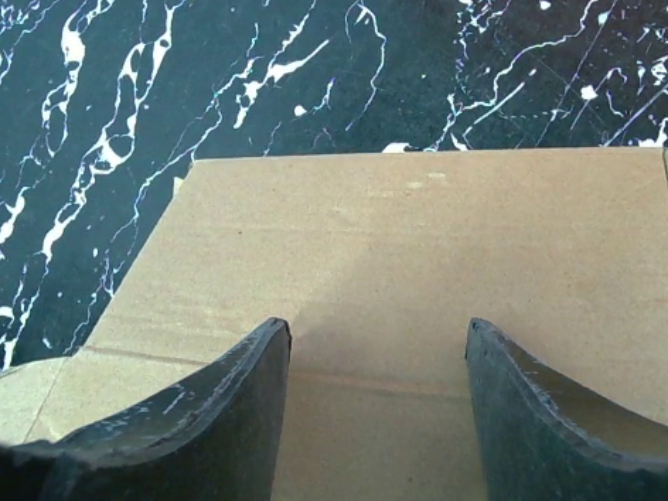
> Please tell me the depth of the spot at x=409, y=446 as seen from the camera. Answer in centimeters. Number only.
13.6
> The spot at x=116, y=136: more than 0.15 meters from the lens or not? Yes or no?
yes
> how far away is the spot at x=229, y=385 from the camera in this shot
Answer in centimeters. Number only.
10.0
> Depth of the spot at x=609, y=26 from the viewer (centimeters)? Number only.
23.7
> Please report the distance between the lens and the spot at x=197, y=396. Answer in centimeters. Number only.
9.5
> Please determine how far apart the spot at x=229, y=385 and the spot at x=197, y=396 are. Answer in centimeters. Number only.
0.7
